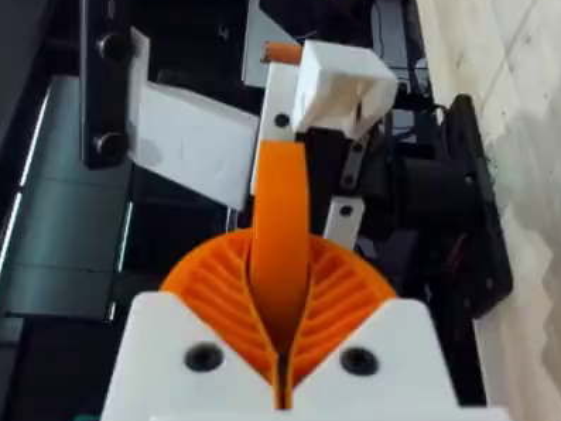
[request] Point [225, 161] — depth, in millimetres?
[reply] 311 mm.
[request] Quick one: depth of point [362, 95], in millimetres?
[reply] Somewhere near 226 mm.
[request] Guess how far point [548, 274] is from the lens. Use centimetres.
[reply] Roughly 34.3 cm.
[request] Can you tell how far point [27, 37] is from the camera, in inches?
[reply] The depth is 111.7 in.
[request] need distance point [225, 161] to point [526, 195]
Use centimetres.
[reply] They're about 22.2 cm apart.
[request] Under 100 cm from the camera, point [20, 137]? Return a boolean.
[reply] False
